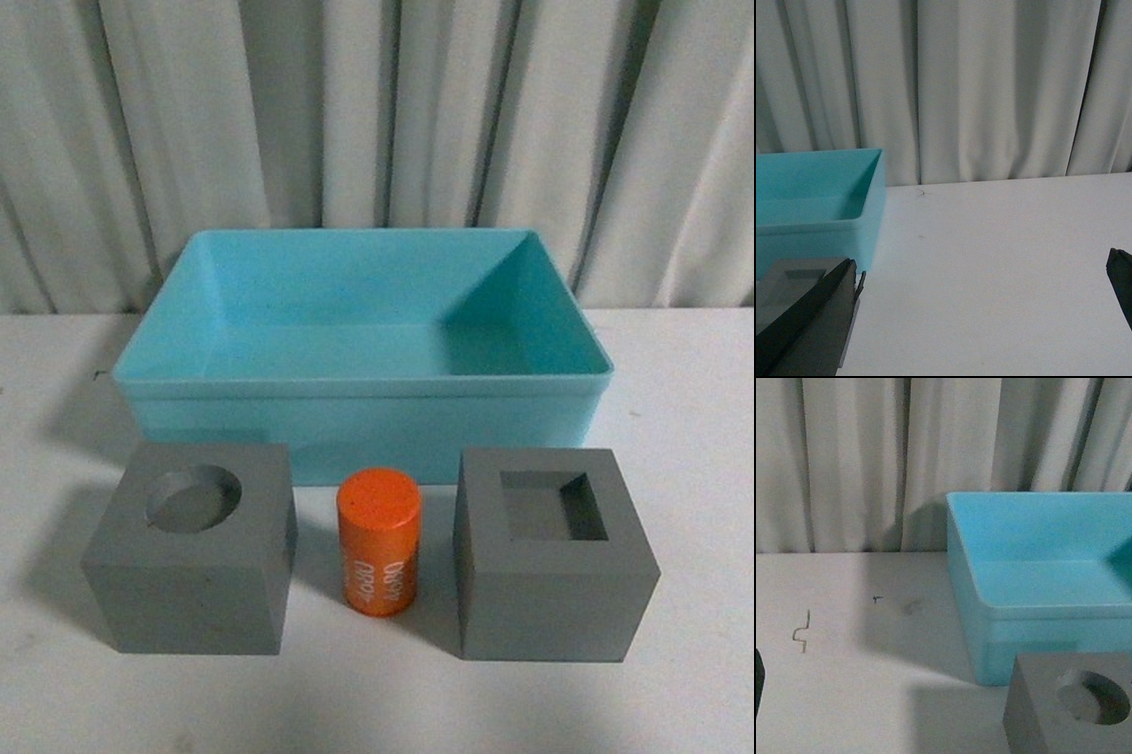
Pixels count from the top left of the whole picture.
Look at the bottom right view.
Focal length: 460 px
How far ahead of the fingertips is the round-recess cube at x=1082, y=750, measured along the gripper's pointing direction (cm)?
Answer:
around 10.9 centimetres
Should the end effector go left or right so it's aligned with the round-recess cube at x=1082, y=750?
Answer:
right
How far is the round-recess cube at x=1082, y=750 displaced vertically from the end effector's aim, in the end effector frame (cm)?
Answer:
17.6 centimetres down
